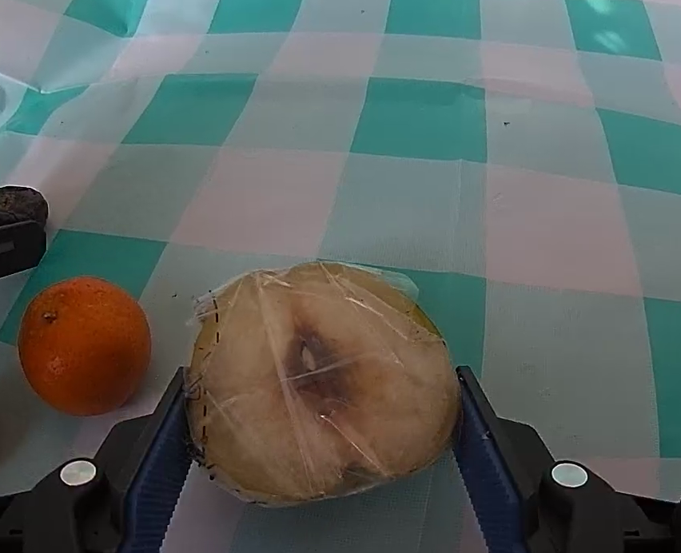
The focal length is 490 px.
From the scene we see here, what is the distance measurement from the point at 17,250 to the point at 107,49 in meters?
0.19

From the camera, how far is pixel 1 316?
159 millimetres

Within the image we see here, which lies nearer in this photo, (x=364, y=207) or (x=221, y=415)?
(x=221, y=415)

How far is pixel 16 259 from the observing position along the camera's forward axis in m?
0.16

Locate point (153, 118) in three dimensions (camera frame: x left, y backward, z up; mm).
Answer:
(94, -227, 79)

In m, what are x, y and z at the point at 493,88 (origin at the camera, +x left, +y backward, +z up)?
(-0.075, -0.220, 0.091)

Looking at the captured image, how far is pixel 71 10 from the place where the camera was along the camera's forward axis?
10.50 inches

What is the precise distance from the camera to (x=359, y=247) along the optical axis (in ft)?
0.55

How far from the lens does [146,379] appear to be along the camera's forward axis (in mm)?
141

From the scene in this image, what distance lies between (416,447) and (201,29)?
0.29m

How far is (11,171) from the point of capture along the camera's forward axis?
0.21m

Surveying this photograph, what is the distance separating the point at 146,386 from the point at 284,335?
0.06 metres

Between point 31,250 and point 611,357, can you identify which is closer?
point 611,357

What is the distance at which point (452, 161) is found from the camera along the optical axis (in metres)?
0.19

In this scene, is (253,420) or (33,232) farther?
(33,232)

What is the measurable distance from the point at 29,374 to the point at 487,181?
170 millimetres

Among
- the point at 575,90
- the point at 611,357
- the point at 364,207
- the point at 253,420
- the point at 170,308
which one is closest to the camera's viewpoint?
the point at 253,420

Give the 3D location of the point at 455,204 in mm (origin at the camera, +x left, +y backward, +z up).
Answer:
(-42, -175, 26)

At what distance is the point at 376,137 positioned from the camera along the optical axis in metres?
0.20

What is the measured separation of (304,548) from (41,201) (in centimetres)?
16.8

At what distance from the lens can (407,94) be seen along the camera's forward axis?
0.22 m

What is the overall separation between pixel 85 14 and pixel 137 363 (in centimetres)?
27.7

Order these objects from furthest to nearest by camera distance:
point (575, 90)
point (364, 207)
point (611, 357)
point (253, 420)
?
1. point (575, 90)
2. point (364, 207)
3. point (611, 357)
4. point (253, 420)
